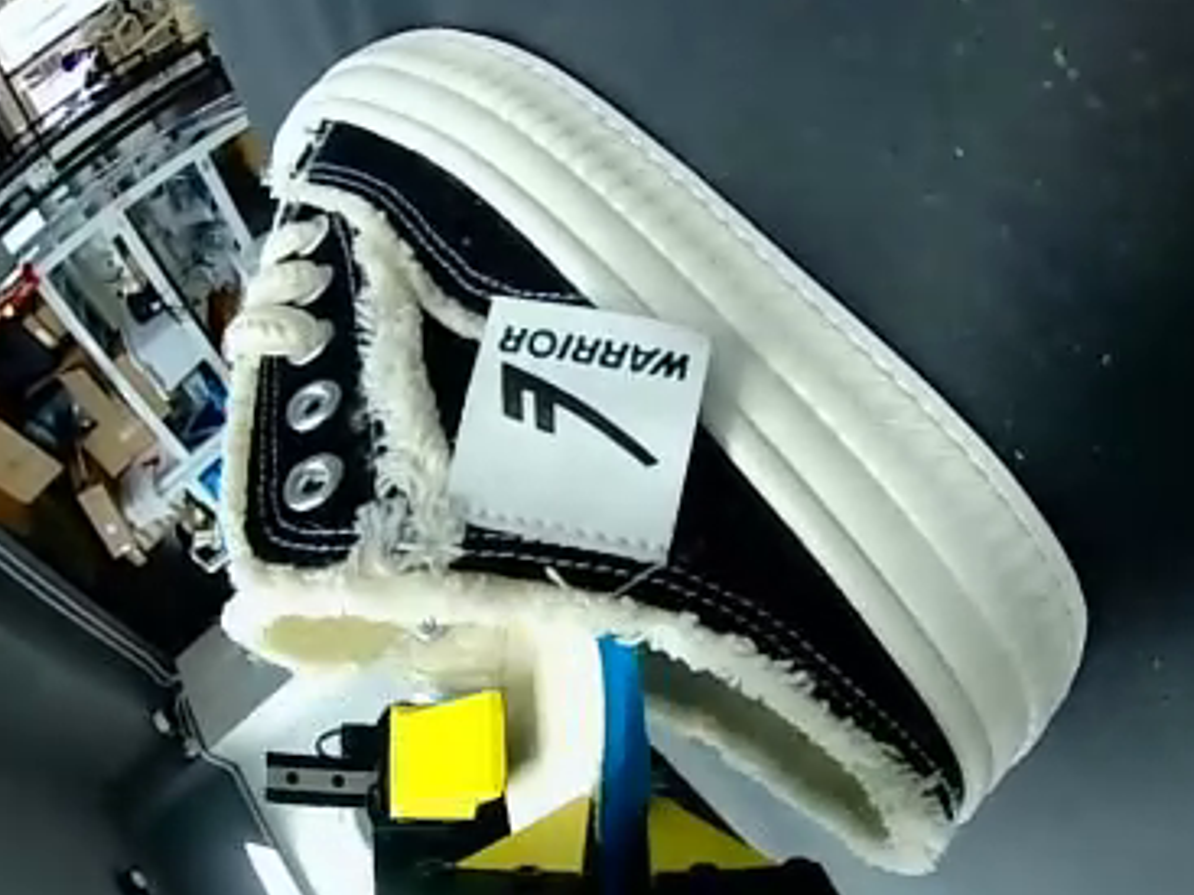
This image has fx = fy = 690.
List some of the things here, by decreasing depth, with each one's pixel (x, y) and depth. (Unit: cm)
1. cardboard box: [99, 502]; 225.8 cm
2. cardboard box: [115, 440]; 222.5 cm
3. white metal shelf: [112, 226]; 183.4 cm

